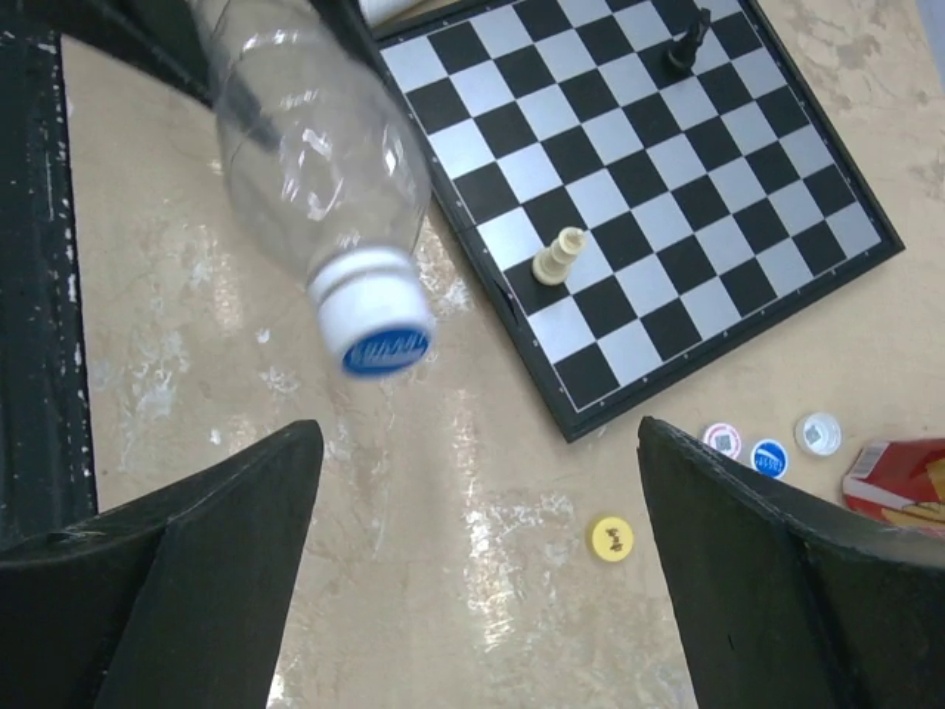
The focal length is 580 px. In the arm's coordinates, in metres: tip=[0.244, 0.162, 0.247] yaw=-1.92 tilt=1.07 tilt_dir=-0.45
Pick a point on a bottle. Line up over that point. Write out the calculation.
Bottle: at (327, 177)
Spot straight below the gripper: (420, 458)
Error right in the image ~ -0.042 m
Error up in the image ~ 0.068 m
Image right, in the arm's axes = (cos(yaw), sin(yaw)) = (cos(-1.92), sin(-1.92)) = (-0.342, -0.940)
Image up, in the arm's axes = (-sin(yaw), cos(yaw)) = (0.940, -0.342)
Move = error right * image right + error up * image up = -0.042 * (-0.342, -0.940) + 0.068 * (0.940, -0.342) = (0.078, 0.016) m
Goal = tip + move = (0.244, 0.162) + (0.078, 0.016) = (0.322, 0.178) m
Length of the move = sqrt(0.078**2 + 0.016**2) = 0.080 m
Already lined up (within 0.02 m)? 0.080 >= 0.02, so no
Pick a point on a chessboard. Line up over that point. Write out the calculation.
Chessboard: at (719, 200)
Spot straight below the gripper: (420, 458)
Error right in the image ~ 0.215 m
Error up in the image ~ 0.188 m
Image right, in the arm's axes = (cos(yaw), sin(yaw)) = (cos(-1.92), sin(-1.92)) = (-0.342, -0.940)
Image up, in the arm's axes = (-sin(yaw), cos(yaw)) = (0.940, -0.342)
Move = error right * image right + error up * image up = 0.215 * (-0.342, -0.940) + 0.188 * (0.940, -0.342) = (0.103, -0.266) m
Goal = tip + move = (0.244, 0.162) + (0.103, -0.266) = (0.347, -0.104) m
Length of the move = sqrt(0.103**2 + (-0.266)**2) = 0.285 m
Already lined up (within 0.02 m)? 0.285 >= 0.02, so no
